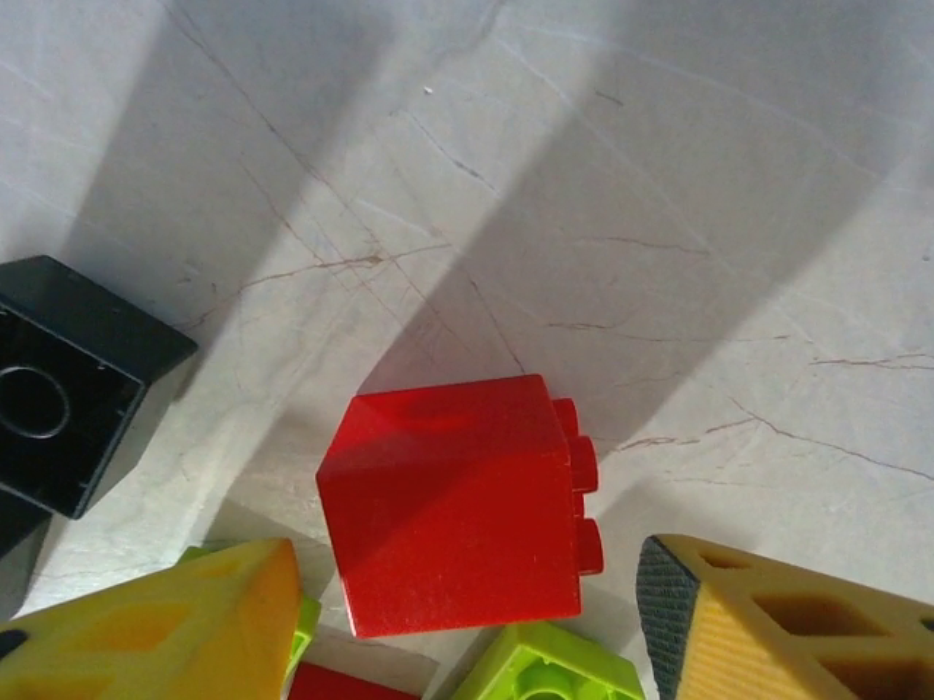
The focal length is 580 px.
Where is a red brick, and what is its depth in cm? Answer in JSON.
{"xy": [451, 502], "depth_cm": 8.5}
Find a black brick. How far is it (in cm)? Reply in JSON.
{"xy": [75, 382], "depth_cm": 9.1}
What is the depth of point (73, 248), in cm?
10.6
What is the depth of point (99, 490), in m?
0.098
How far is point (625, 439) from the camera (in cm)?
11.8
